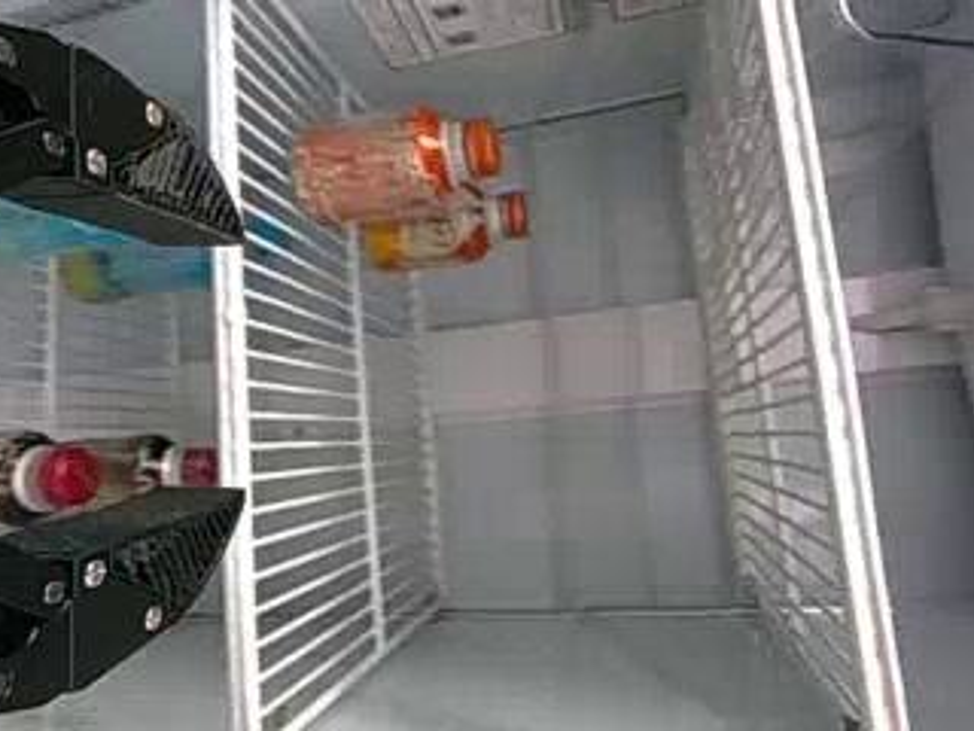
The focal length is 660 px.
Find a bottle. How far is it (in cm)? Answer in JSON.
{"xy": [381, 169], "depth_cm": 40.8}
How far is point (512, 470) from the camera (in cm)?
65.2
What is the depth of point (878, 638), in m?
0.255
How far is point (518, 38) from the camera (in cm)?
51.5
